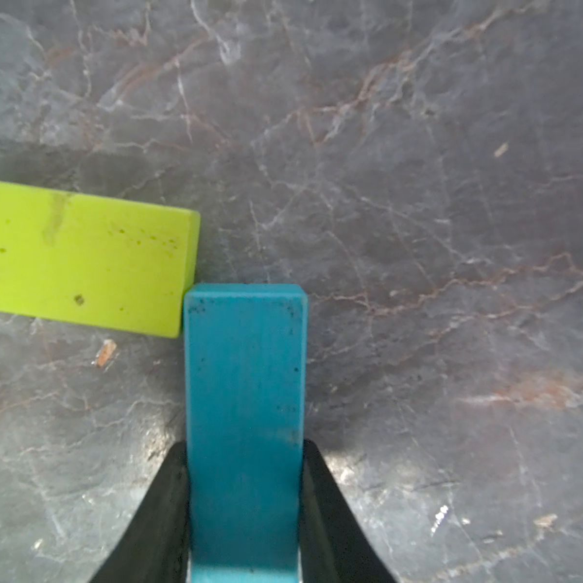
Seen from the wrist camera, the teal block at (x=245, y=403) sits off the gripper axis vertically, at 3 cm up.
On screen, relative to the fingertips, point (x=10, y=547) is lower.
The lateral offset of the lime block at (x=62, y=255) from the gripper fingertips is 5 cm to the left.
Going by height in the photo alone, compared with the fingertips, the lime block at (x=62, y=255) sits higher.
